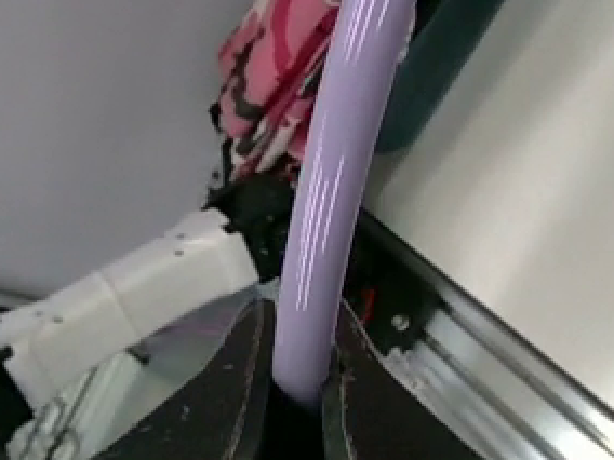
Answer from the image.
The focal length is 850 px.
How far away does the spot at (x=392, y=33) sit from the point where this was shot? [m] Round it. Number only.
0.09
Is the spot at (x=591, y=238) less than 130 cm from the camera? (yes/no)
Yes.
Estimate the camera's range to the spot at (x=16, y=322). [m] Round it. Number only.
0.62
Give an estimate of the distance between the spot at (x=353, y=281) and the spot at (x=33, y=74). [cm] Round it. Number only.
39
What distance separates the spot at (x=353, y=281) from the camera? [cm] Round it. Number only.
74
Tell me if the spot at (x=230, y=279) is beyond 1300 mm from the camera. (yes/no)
No.
